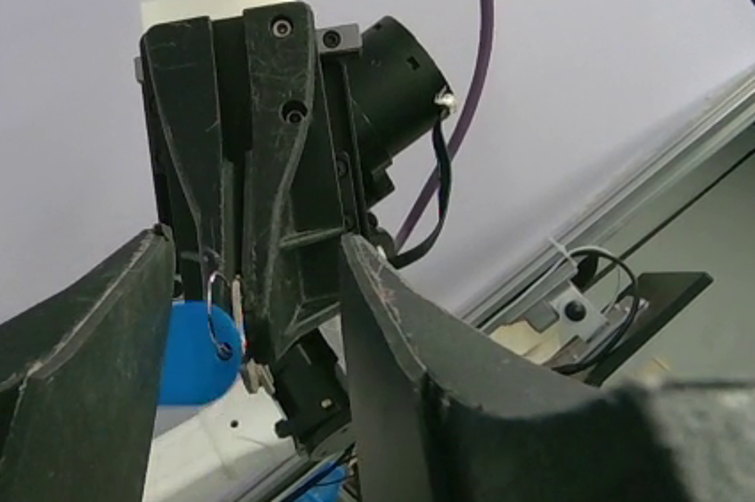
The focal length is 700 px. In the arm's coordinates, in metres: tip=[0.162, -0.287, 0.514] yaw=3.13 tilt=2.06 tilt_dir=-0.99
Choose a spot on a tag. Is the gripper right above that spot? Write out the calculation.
Tag: at (198, 378)
Going straight down, the gripper lands at: (187, 303)
Error right in the picture ~ 0.012 m
Error up in the picture ~ -0.006 m
Picture right, in the arm's axes = (cos(yaw), sin(yaw)) = (cos(3.13), sin(3.13)) = (-1.000, 0.012)
Picture up, in the arm's axes = (-sin(yaw), cos(yaw)) = (-0.012, -1.000)
Move = error right * picture right + error up * picture up = 0.012 * (-1.000, 0.012) + (-0.006) * (-0.012, -1.000) = (-0.012, 0.006) m
New position = tip + move = (0.162, -0.287) + (-0.012, 0.006) = (0.150, -0.281) m
Distance to move = sqrt((-0.012)**2 + 0.006**2) = 0.013 m
Lined up (within 0.02 m)? 0.013 < 0.02, so yes
